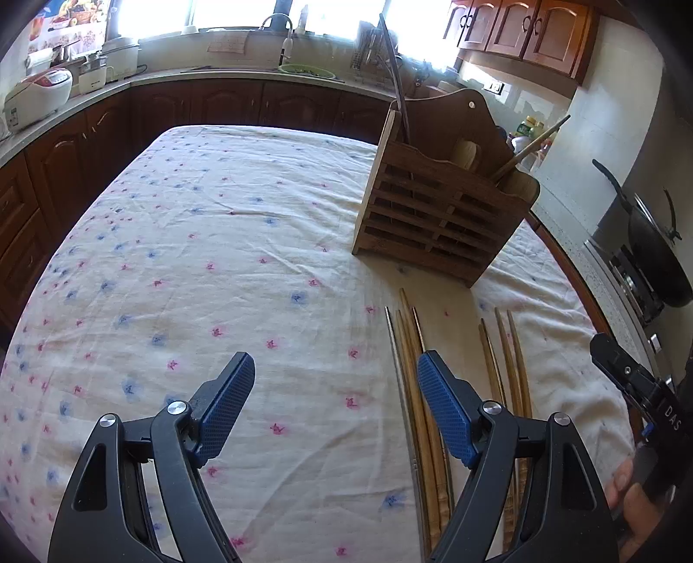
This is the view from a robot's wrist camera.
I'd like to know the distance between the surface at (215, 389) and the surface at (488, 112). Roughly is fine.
about 30 cm
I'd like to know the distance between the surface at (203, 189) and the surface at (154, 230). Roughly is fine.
about 9 cm
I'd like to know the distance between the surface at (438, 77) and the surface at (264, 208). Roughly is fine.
about 180 cm
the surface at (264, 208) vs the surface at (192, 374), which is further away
the surface at (264, 208)
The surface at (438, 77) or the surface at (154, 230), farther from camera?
the surface at (438, 77)
